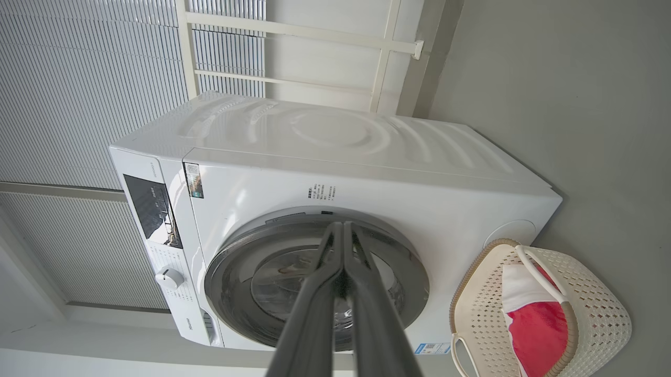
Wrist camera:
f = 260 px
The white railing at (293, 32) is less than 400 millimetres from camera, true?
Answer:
no
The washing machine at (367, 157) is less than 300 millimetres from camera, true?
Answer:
no
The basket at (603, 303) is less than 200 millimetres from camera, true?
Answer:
no
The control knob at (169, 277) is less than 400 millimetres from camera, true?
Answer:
no
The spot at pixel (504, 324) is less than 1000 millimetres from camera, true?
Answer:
yes
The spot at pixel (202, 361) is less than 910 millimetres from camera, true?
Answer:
no
